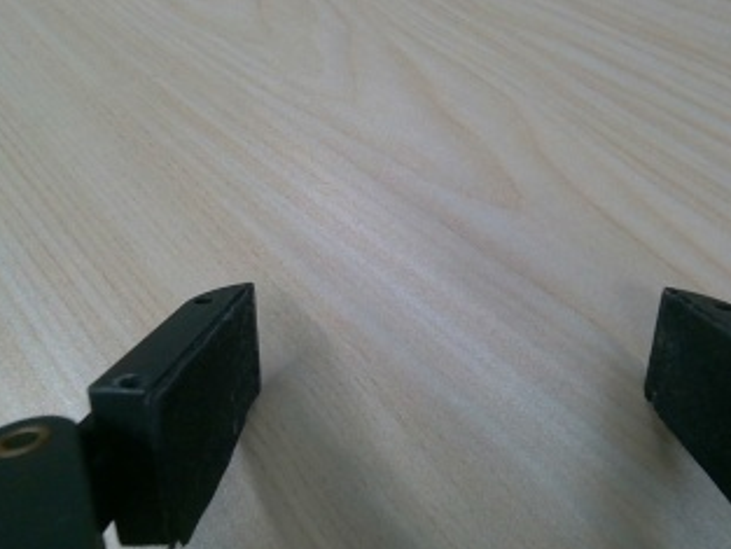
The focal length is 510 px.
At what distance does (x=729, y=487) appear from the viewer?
0.221 feet

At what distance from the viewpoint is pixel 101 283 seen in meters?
0.120

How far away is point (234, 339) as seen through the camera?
0.265 ft

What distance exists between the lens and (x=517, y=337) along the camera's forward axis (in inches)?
4.27

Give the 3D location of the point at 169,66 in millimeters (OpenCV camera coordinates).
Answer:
(-58, -62, 155)

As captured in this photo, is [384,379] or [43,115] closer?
[384,379]

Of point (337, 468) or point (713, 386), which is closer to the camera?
point (713, 386)

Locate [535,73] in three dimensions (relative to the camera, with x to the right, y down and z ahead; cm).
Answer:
(5.1, -6.0, 14.7)

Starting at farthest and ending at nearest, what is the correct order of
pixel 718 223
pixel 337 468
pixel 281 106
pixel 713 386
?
pixel 281 106, pixel 718 223, pixel 337 468, pixel 713 386

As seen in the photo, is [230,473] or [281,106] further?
[281,106]

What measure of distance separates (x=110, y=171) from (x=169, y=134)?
18 millimetres

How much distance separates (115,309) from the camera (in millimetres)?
117

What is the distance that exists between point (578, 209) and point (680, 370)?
0.055m

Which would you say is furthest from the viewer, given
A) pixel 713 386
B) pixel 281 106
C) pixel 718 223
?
pixel 281 106

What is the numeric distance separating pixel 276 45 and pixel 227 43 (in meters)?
0.015

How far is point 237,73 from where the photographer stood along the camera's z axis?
15.2cm

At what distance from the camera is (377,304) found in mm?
114

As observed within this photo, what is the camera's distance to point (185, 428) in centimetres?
6.6

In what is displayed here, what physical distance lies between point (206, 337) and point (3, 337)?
7.1cm

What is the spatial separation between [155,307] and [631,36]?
0.518ft

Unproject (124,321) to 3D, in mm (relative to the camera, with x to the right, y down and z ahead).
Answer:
(-52, 10, 115)

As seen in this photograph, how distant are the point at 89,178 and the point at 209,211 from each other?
34 mm

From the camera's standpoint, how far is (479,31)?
0.157 meters
